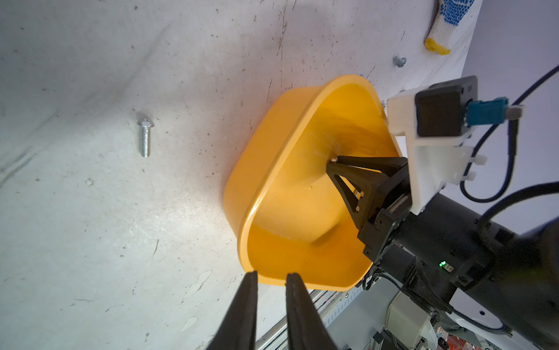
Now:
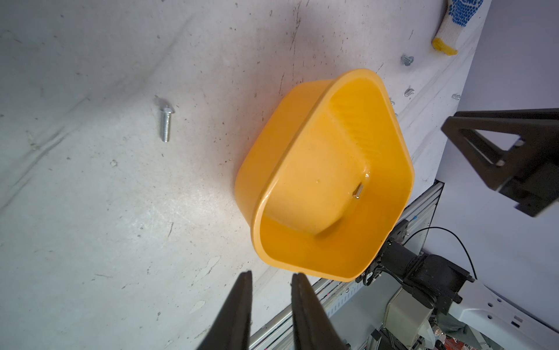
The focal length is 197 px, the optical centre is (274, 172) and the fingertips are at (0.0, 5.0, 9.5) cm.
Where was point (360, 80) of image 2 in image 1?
[349, 86]
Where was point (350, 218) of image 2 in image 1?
[346, 224]
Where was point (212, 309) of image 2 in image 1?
[205, 325]
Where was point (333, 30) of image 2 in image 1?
[322, 33]
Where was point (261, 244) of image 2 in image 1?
[248, 260]
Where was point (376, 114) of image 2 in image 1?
[369, 119]
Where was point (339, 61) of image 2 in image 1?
[329, 65]
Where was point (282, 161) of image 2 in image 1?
[268, 175]
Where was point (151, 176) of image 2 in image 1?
[132, 193]
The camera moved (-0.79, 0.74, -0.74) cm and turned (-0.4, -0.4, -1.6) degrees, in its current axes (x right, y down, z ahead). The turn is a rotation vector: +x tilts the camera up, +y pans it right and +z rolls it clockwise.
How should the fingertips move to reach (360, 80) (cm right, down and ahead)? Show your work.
Match in image 1: (349, 86)
Lens distortion: small
Without the rotation = (349, 86) rotated by (0.4, 0.4, 1.6) degrees = (353, 86)
Disparity in x = 353 - 360 = -7 px, too small to triangulate
Depth ≈ 14.5 cm
Right of the camera ≈ 6.4 cm
Down from the camera ≈ -6.4 cm
Offset = (right, down, depth) - fingertips = (6.4, -6.4, 14.5) - (0.0, 5.0, 9.5) = (6.4, -11.4, 5.0) cm
Between the fingers? no
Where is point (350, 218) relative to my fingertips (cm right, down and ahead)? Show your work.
Match in image 1: (346, 224)
Lens distortion: small
Without the rotation = (346, 224) rotated by (0.4, 0.4, 1.6) degrees = (346, 225)
Disparity in y = 225 - 218 = 7 px, too small to triangulate
Depth ≈ 32.1 cm
Right of the camera ≈ 12.4 cm
Down from the camera ≈ 7.1 cm
Offset = (right, down, depth) - fingertips = (12.4, 7.1, 32.1) - (0.0, 5.0, 9.5) = (12.4, 2.1, 22.6) cm
Between the fingers? no
